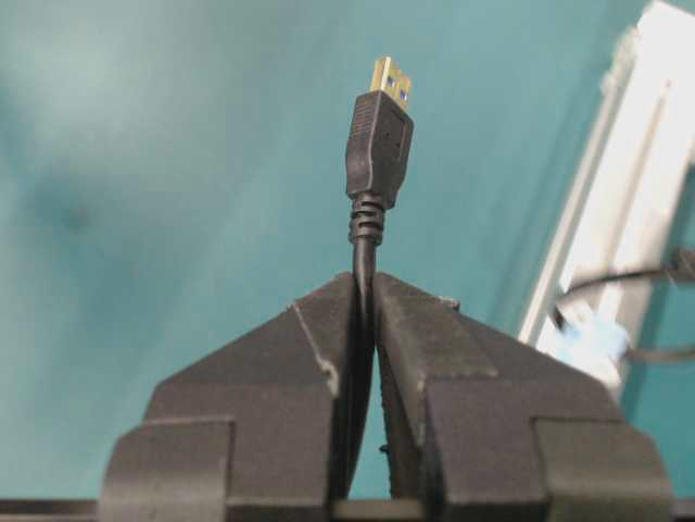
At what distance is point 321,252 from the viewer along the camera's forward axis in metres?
0.254

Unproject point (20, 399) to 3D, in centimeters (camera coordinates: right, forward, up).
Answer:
(-10.1, 22.1, -4.0)

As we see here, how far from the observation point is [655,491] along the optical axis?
3.00 inches

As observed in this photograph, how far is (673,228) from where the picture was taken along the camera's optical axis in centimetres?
28.1

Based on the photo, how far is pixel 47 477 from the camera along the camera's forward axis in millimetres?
215

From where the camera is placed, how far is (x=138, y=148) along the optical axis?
255mm

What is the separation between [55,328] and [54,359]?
10mm

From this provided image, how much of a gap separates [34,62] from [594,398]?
243mm

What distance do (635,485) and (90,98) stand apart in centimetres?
23.7

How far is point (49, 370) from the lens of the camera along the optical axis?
225mm

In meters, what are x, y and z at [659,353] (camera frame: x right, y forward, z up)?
(0.096, 0.213, -0.025)

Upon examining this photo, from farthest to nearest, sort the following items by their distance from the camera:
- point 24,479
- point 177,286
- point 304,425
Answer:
point 177,286 > point 24,479 > point 304,425

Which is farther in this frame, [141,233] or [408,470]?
[141,233]

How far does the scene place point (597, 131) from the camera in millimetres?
282

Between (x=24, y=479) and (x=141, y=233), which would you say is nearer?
(x=24, y=479)

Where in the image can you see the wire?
(379, 147)

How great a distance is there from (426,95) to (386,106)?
0.469 ft

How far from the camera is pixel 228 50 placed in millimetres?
275
